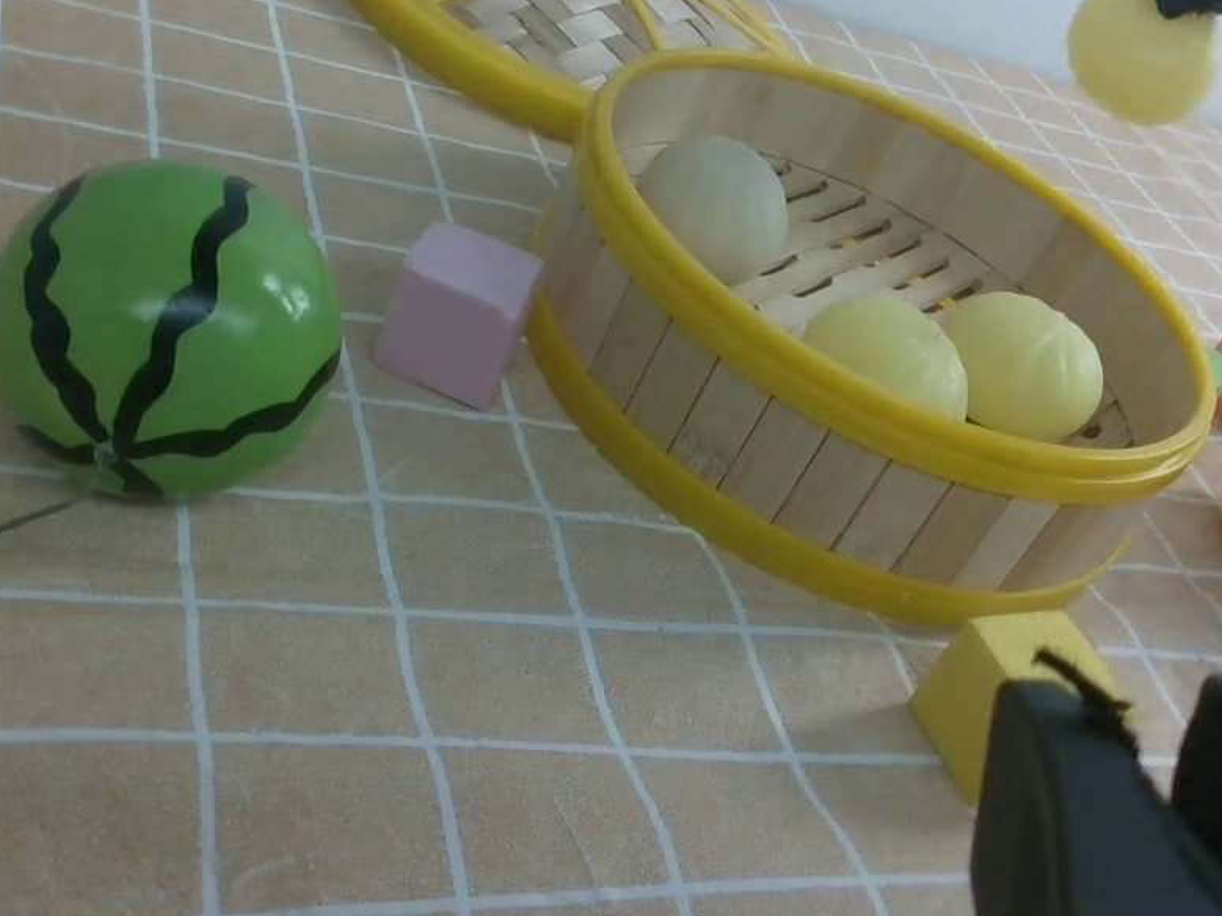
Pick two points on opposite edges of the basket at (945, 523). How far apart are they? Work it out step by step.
True span ≈ 19.2 cm
Edges: (562, 183), (1142, 505)
Span in pixels = √((1142 − 562)² + (505 − 183)²) = 663 px
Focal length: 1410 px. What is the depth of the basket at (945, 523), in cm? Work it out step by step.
Depth = focal length × true span ÷ span in pixels = 1410 × 19.2 ÷ 663 = 40.8 cm
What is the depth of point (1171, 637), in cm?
45.5
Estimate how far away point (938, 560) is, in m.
0.40
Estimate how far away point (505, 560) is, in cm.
36.3
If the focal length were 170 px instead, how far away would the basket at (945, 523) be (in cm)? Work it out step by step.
Depth = focal length × true span ÷ span in pixels = 170 × 19.2 ÷ 663 = 4.9 cm
